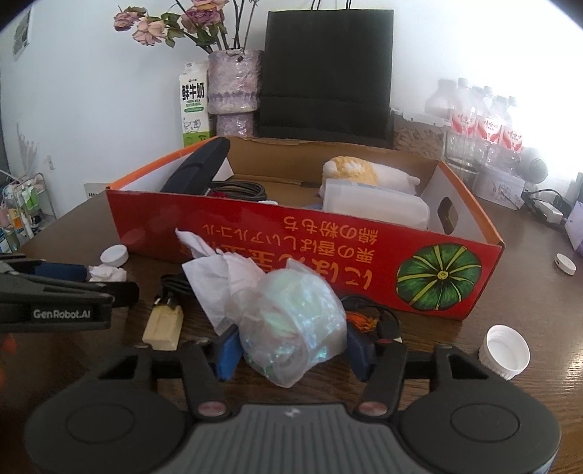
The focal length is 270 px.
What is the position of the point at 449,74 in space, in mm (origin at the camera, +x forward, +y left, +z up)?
(449, -339, 367)

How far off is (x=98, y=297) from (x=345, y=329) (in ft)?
0.43

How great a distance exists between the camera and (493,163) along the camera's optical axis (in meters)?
0.44

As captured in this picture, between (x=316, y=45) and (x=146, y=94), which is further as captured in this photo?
(x=146, y=94)

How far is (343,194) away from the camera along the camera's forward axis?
0.21 metres

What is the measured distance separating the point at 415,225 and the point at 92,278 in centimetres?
26.9

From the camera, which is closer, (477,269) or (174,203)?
(477,269)

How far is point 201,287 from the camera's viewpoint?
0.521 feet

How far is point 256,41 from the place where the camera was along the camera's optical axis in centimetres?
53.9

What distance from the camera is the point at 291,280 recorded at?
12.1 cm

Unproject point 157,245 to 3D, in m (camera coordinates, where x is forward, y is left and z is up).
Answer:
(0.228, 0.121, -0.006)

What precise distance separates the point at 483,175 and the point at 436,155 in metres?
0.10

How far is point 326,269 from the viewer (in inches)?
7.36

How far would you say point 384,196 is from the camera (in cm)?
20.8

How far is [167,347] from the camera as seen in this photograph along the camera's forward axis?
151mm

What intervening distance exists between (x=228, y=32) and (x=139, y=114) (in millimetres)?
473

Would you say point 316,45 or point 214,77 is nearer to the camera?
point 316,45

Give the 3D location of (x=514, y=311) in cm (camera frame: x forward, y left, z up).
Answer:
(18.3, -20.6, -6.2)

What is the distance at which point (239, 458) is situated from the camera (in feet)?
0.12

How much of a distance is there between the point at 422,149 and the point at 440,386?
49.9 cm

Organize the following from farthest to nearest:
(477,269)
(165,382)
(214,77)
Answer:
(214,77) > (477,269) > (165,382)

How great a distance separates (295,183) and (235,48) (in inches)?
13.87

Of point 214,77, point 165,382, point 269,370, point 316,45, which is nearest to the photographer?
point 269,370
